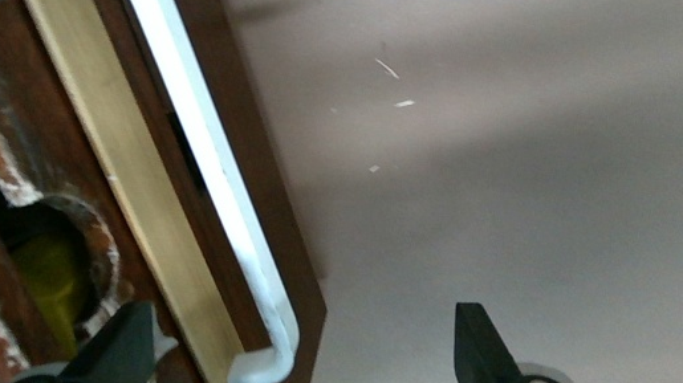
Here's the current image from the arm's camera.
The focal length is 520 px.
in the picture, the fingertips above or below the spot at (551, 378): above
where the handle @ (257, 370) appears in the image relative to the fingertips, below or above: below
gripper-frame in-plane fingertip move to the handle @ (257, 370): left by 2.0 cm, down by 3.5 cm
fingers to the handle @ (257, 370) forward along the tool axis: 2.7 cm
